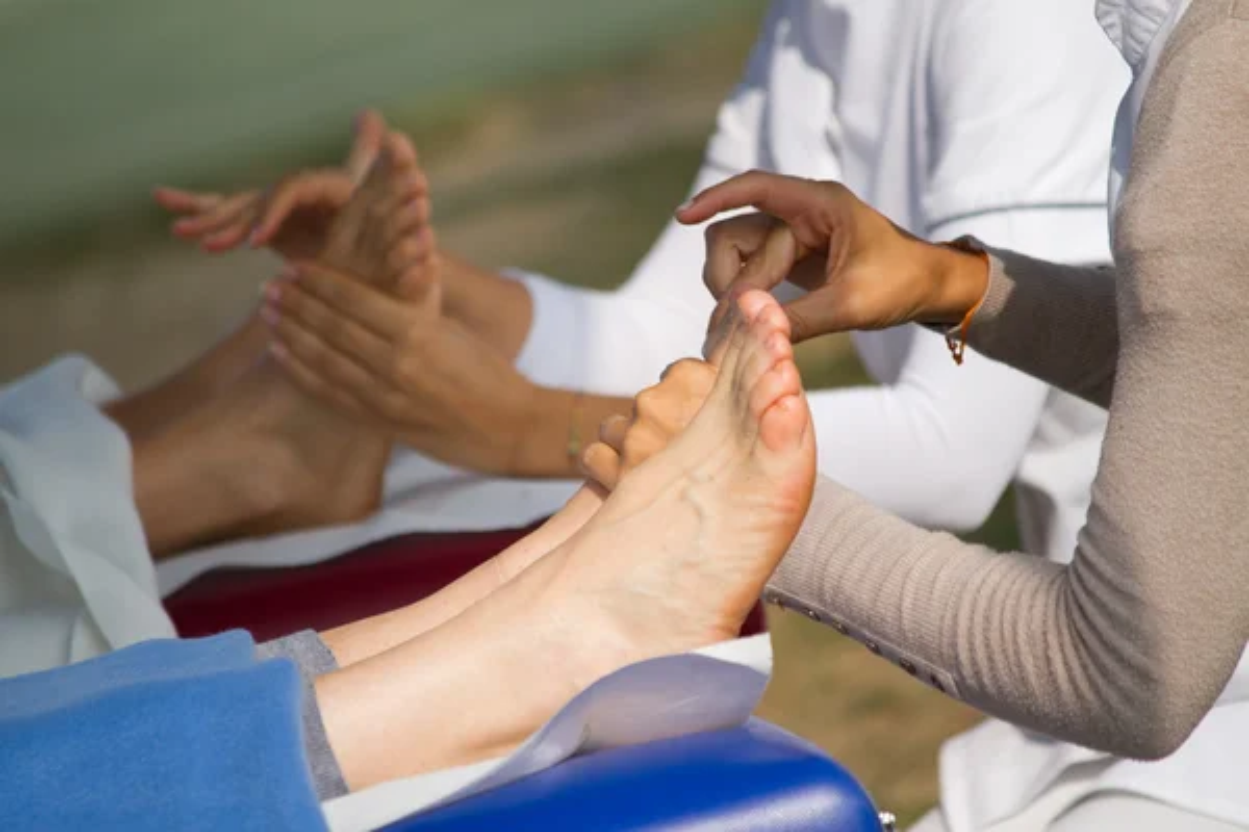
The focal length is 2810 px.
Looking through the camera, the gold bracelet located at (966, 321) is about 1.74 m away.
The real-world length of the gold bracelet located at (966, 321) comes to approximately 0.08 m.
